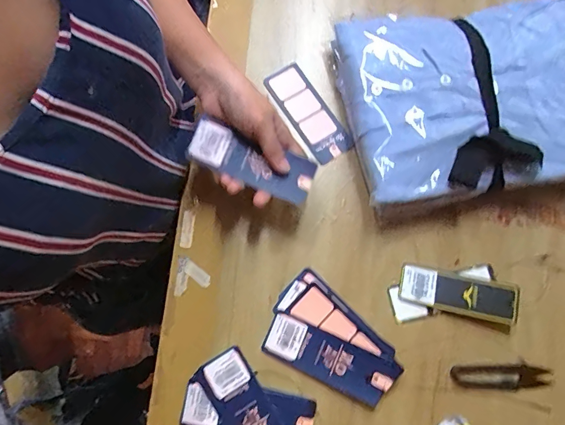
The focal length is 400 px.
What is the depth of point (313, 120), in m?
0.446
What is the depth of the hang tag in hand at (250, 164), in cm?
37.8
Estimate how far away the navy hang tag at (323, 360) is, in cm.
38.5
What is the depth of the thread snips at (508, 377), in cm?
39.4
